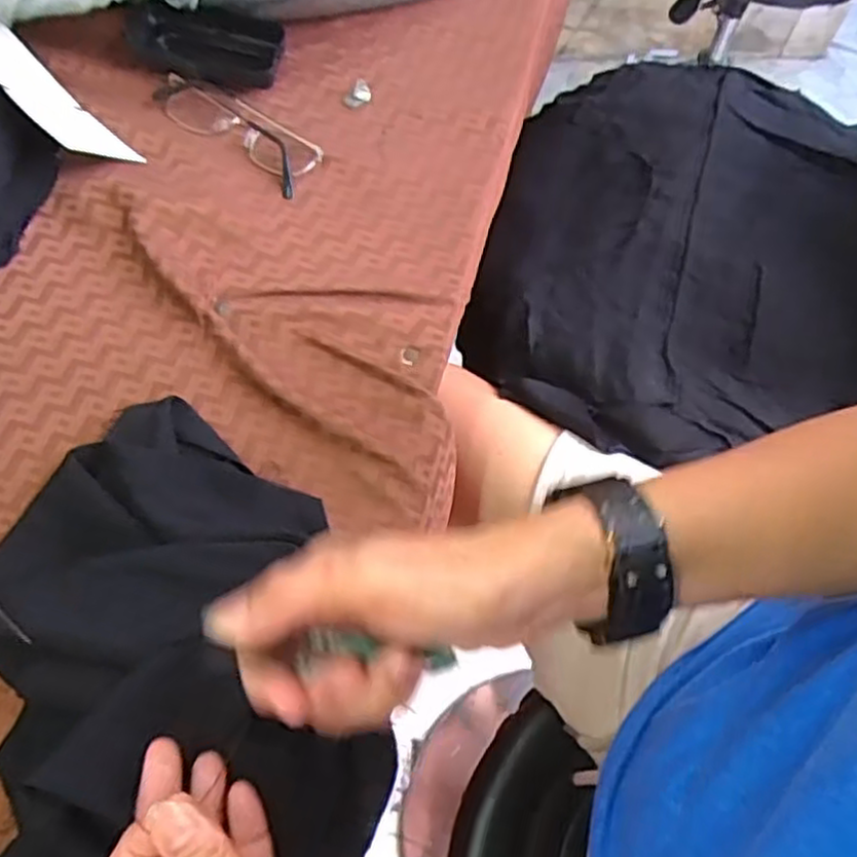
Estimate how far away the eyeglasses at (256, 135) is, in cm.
51.7
